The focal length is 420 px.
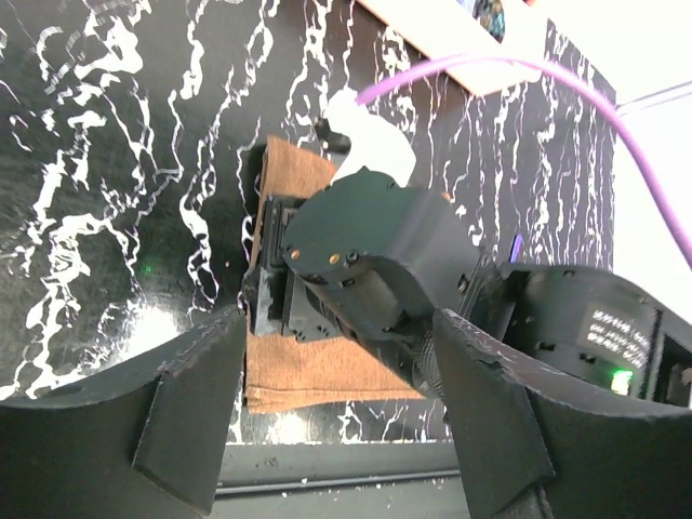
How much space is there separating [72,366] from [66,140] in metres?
0.159

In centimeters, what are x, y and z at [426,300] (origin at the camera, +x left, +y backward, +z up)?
(-2.9, -15.7, -1.4)

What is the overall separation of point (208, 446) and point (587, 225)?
813 mm

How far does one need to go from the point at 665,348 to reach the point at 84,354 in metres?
0.340

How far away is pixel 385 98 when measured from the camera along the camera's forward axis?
1.583 feet

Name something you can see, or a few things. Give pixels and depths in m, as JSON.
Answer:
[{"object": "napkin", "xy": [325, 373], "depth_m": 0.408}]

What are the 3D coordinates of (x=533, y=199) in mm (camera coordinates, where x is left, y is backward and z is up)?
(-292, -658, 101)

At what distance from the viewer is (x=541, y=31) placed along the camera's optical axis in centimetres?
53.8

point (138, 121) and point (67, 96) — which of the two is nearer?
point (67, 96)

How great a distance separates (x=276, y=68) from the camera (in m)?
0.400

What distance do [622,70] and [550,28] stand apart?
0.217 m

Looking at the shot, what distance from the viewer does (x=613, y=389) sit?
15.2cm

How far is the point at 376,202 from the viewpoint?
16.3 cm

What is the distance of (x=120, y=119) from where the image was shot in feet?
1.042

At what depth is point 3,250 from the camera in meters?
0.272

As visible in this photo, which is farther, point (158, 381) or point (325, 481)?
point (325, 481)

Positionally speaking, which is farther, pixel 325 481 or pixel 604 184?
pixel 604 184

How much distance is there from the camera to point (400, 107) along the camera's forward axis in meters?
0.496
